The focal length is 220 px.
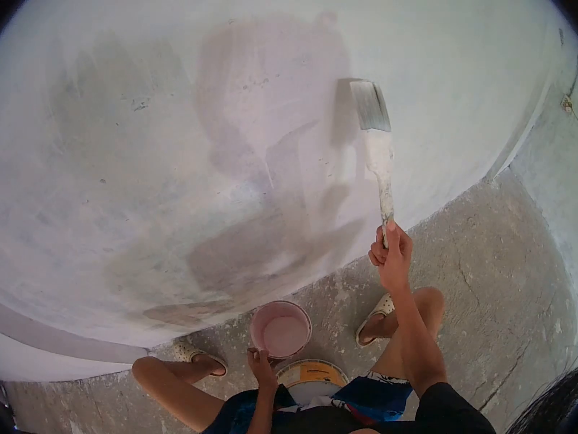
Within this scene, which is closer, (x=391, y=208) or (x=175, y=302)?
(x=391, y=208)

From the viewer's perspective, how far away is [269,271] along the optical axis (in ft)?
2.041

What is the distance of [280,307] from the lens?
0.617 m

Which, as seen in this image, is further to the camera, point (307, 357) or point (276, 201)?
point (307, 357)

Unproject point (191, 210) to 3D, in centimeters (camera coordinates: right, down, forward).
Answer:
(-14.4, -1.0, 30.9)

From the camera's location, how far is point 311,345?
2.596ft

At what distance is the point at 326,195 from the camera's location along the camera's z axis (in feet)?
1.462

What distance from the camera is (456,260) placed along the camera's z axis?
2.937 feet

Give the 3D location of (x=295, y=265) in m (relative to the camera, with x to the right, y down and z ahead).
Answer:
(0.018, 0.145, 0.666)

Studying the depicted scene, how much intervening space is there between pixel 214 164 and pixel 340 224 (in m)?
0.395

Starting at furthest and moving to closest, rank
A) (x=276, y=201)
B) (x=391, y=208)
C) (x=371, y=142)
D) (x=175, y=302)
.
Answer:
(x=175, y=302)
(x=276, y=201)
(x=391, y=208)
(x=371, y=142)

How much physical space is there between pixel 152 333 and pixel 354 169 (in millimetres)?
913

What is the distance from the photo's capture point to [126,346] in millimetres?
640

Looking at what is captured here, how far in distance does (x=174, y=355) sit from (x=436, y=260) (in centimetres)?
130.8

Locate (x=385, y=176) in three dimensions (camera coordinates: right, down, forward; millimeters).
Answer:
(133, -56, 285)

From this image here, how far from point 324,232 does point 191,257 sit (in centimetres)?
33.5

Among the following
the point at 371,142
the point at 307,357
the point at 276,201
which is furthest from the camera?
the point at 307,357

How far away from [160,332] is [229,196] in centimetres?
77.0

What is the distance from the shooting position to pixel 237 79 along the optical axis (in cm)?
19.4

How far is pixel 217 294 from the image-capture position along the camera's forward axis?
589 mm

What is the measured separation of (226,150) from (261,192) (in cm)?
10.9

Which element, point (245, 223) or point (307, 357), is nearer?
point (245, 223)

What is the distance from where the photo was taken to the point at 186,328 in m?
0.750
